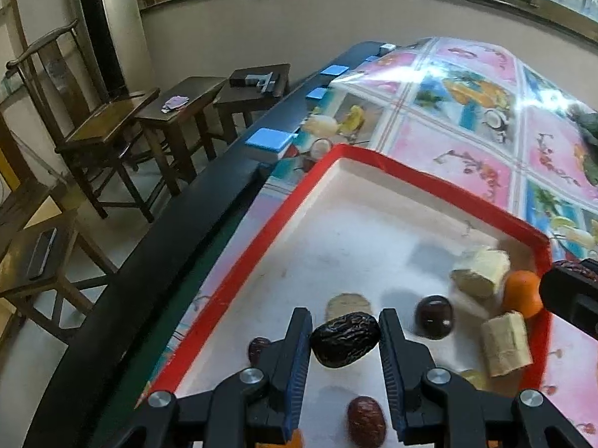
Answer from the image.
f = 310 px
Operator: From where this photo was taken, how far away is the orange at (520, 290)?
Robot: roughly 6.8in
Operator: Quick one: the dark wrinkled date at (338, 342) or the red-rimmed white tray, which is farther out from the camera?
Robot: the red-rimmed white tray
Operator: Looking at this picture, how long is the dark wrinkled date at (338, 342)?
Robot: roughly 1.0in
Operator: I'd like to know the distance between the dark wrinkled date at (338, 342) and the orange at (520, 290).
Robot: roughly 5.2in
